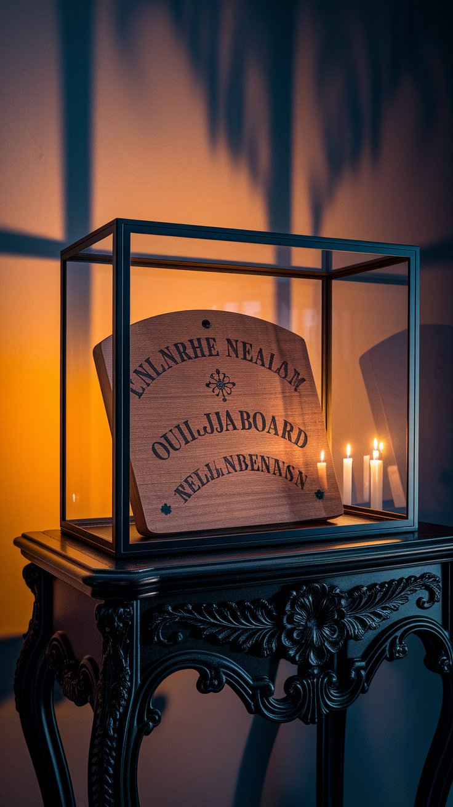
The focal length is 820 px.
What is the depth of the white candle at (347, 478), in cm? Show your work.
Endpoints: (348, 443), (347, 505)
Real size ≈ 10.1 cm
Size in pixels = sqrt((348 - 347)^2 + (505 - 443)^2) = 62 px
Depth = focal length * real size / size in pixels = 820 * 10.1 / 62 = 133.6 cm
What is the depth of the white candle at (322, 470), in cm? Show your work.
Endpoints: (321, 450), (324, 491)
Real size ≈ 6.5 cm
Size in pixels = sqrt((324 - 321)^2 + (491 - 450)^2) = 41 px
Depth = focal length * real size / size in pixels = 820 * 6.5 / 41 = 130.0 cm
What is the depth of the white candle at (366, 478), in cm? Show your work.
Endpoints: (366, 455), (366, 502)
Real size ≈ 7.8 cm
Size in pixels = 502 - 455 = 47 px
Depth = focal length * real size / size in pixels = 820 * 7.8 / 47 = 136.1 cm
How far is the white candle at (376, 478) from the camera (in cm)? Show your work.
Endpoints: (376, 438), (376, 509)
Real size ≈ 11.6 cm
Size in pixels = 509 - 438 = 71 px
Depth = focal length * real size / size in pixels = 820 * 11.6 / 71 = 134.0 cm
